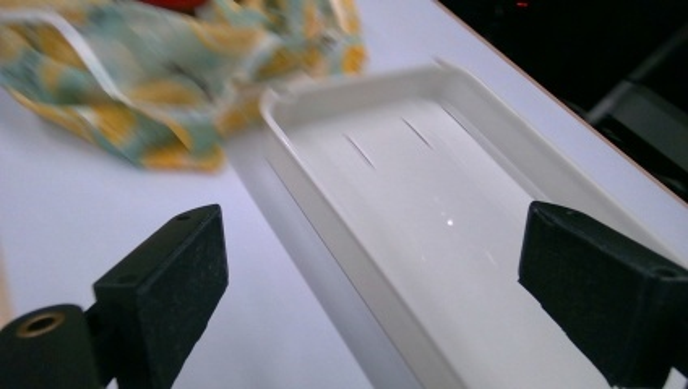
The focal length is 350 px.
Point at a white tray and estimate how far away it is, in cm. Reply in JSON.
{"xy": [414, 167], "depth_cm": 27.4}
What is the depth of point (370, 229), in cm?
22.7
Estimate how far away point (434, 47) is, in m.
0.422
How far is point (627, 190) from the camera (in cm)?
35.3
